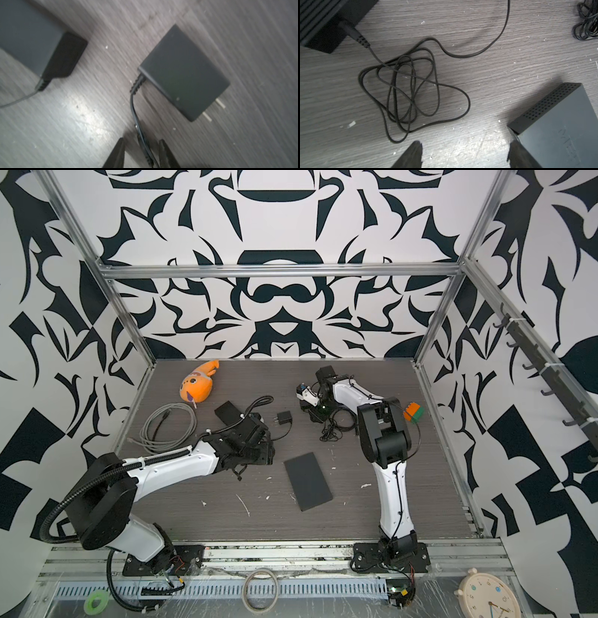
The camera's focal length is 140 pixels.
Say whether the switch located at x=571, y=145 is less than 300 mm from the pincer tips.
[A] No [B] Yes
Answer: B
